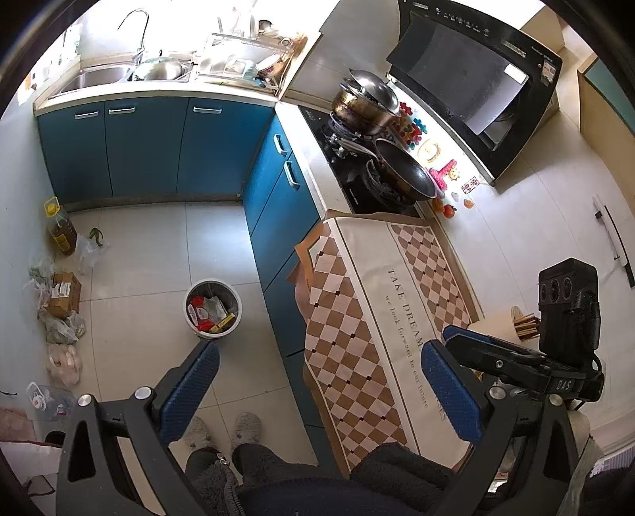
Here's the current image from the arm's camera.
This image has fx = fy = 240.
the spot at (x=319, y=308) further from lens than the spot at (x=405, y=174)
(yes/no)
No
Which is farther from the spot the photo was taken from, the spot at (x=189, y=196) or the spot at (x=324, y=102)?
The spot at (x=189, y=196) is further away.
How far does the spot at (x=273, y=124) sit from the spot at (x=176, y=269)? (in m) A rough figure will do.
My estimate is 0.86 m.
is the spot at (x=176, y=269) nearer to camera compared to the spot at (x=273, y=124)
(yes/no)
No
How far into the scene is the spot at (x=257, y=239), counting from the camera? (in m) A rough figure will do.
1.18 m, roughly.
